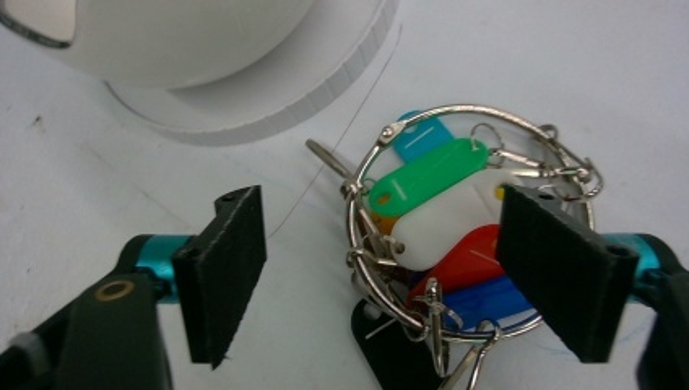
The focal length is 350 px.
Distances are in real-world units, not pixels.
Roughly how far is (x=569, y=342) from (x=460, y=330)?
4.9 centimetres

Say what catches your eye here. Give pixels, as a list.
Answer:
- metal key ring (455, 236)

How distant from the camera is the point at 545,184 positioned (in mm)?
132

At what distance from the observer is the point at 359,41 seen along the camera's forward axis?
153 millimetres

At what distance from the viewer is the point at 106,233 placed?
172mm

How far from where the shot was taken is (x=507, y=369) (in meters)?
0.12

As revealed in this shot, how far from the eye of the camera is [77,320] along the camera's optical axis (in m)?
0.05

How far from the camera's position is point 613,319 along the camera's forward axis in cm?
6.2

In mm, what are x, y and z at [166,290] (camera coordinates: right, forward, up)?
(-35, 68, -19)

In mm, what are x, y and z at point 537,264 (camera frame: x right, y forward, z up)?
(42, 77, -15)

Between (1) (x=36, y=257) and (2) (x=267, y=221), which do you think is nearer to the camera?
(2) (x=267, y=221)

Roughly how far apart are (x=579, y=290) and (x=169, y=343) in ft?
0.50

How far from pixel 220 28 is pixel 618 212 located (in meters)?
0.15

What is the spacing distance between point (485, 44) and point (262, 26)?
0.314 ft

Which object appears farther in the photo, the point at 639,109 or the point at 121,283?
the point at 639,109

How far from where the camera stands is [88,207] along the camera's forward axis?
0.586 ft

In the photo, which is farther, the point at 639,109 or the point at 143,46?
the point at 639,109

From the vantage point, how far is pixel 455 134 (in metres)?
0.15
